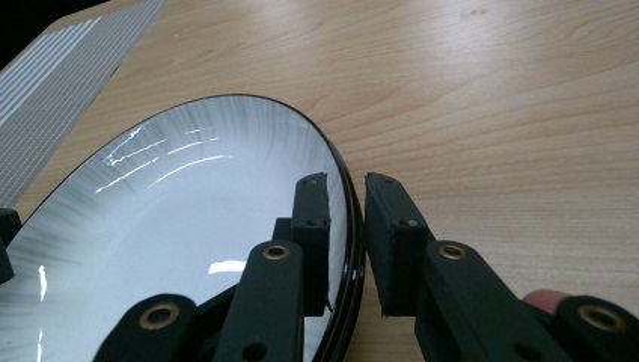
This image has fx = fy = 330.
Say the depth of pixel (300,290). No need to be exact. Reply in plain English. I'd estimate 6cm.
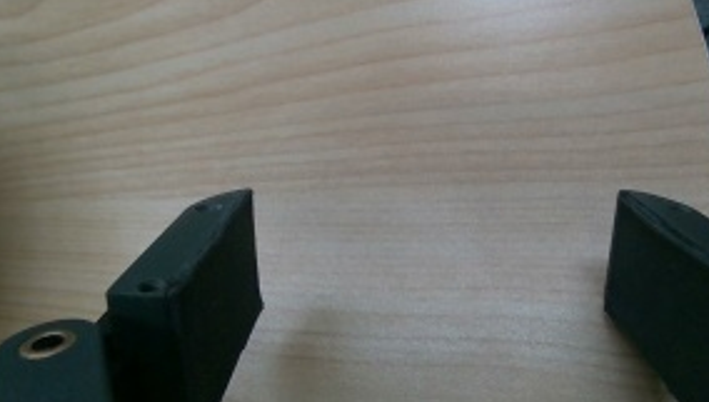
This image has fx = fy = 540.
Say the depth of pixel (51,13). No need to be exact. Reply in plain English. I'd estimate 19cm.
